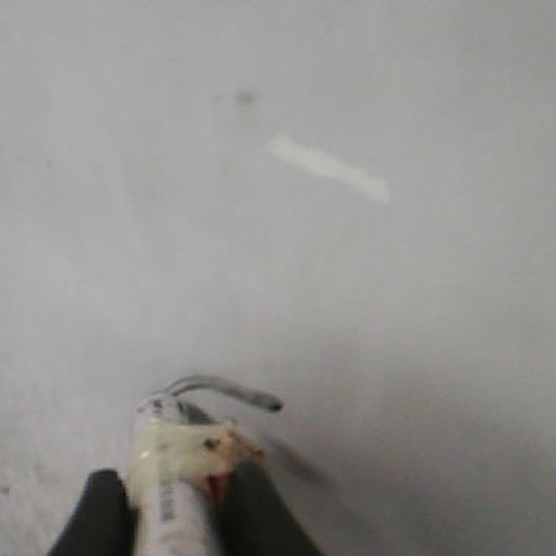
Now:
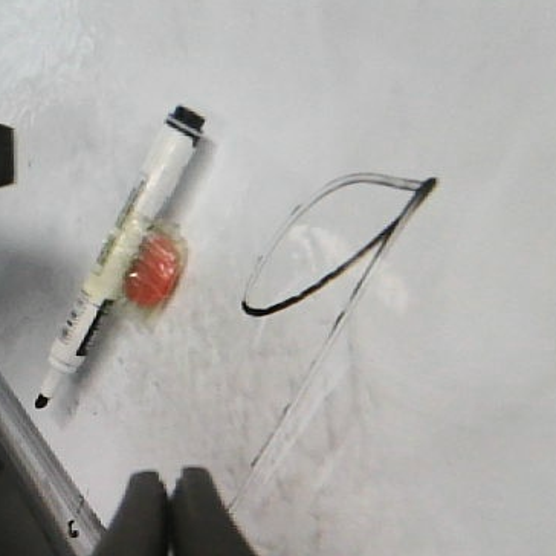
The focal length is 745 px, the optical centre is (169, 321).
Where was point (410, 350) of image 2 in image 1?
out of view
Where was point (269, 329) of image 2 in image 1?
hidden
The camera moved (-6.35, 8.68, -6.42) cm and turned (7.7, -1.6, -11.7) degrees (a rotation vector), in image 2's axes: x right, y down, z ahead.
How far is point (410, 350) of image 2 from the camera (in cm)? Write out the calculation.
In image 1: out of view, so can't triangulate
Estimated depth ≈ 23.3 cm
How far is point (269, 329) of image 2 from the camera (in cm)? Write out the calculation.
In image 1: hidden, so can't triangulate
Estimated depth ≈ 27.1 cm
